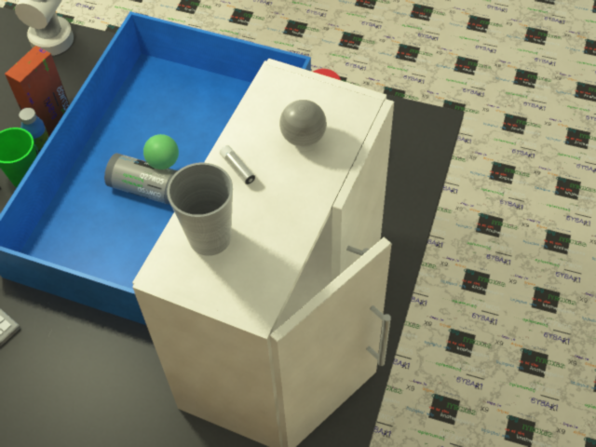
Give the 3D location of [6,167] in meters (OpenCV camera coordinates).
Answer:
(-0.551, -0.107, 1.713)

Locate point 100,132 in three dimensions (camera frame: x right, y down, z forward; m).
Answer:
(-0.407, -0.187, 1.863)

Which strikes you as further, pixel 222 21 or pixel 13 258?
pixel 222 21

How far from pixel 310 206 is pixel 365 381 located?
44.3 centimetres

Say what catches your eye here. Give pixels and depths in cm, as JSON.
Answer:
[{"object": "ball", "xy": [160, 152], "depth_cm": 168.5}]

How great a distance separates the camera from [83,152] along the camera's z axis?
6.028 feet

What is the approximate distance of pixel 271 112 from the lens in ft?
4.358

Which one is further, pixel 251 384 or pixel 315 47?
pixel 315 47

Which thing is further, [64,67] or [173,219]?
[64,67]

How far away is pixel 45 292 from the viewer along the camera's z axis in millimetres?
1668

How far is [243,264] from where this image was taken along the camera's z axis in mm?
1191

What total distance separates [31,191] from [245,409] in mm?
617

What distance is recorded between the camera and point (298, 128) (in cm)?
124.2

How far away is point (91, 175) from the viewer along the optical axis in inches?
71.08

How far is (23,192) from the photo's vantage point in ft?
5.456

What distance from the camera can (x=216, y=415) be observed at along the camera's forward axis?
1483 mm

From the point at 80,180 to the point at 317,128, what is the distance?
71.9 cm

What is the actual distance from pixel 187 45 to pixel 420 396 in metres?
1.133
